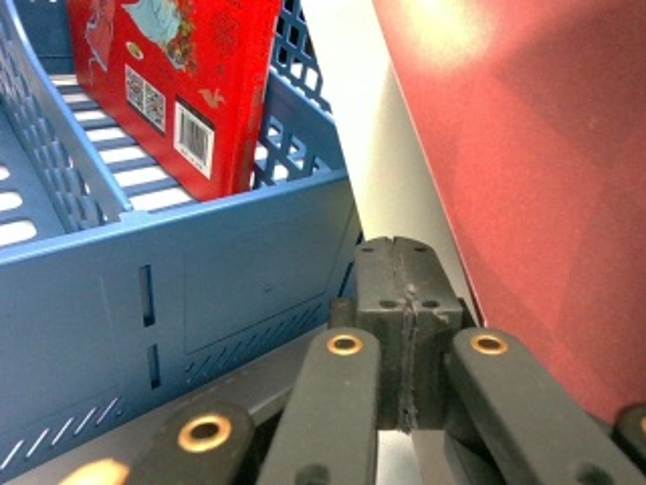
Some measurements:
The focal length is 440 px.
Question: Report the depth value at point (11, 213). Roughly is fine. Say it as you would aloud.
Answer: two hundred seventeen millimetres

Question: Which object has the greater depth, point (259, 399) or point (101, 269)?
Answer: point (259, 399)

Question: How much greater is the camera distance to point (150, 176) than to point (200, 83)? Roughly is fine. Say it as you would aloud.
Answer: fifty-three millimetres

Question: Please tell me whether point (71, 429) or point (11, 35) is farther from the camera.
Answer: point (11, 35)

